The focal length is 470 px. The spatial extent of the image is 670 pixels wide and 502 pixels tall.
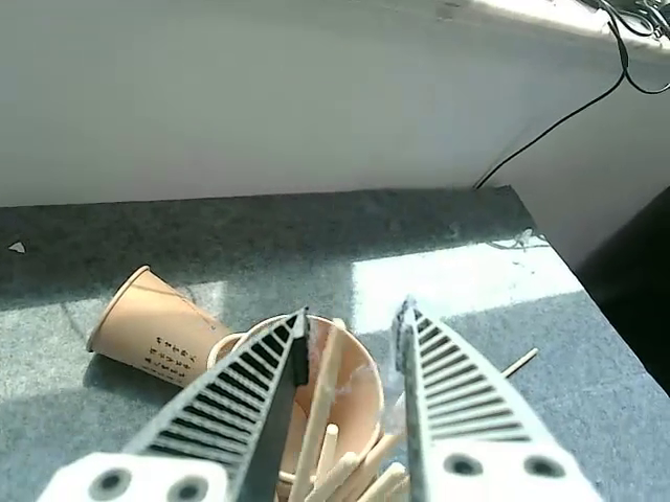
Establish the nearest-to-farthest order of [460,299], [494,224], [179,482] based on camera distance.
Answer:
[179,482]
[460,299]
[494,224]

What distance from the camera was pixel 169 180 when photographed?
457 mm

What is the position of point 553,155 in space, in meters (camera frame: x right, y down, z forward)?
(0.329, -0.145, 0.719)

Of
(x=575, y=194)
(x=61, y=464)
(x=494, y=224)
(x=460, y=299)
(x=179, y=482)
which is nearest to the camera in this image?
(x=179, y=482)

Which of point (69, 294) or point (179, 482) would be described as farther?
point (69, 294)

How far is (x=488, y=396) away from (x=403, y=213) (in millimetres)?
520

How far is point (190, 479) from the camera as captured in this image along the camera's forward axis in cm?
7.3

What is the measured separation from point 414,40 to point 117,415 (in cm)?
39.4

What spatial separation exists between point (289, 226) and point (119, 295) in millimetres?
226

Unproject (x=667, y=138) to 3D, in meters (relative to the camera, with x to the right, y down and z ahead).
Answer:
(0.584, -0.198, 0.832)

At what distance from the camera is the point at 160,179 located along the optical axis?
45.3cm

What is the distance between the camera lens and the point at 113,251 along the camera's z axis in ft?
1.38

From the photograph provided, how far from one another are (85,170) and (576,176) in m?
0.75

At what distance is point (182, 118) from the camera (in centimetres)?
40.7

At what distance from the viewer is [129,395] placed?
1.154 feet

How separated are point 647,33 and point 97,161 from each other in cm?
60.5

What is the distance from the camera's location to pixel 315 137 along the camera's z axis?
1.601ft

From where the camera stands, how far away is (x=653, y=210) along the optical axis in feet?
3.75

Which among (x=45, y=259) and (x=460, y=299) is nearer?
(x=45, y=259)

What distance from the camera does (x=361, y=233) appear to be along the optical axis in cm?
55.3

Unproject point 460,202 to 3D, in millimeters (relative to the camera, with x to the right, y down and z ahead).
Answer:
(174, -68, 663)

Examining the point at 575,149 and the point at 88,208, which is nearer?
the point at 88,208

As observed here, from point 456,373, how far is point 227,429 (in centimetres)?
4.8
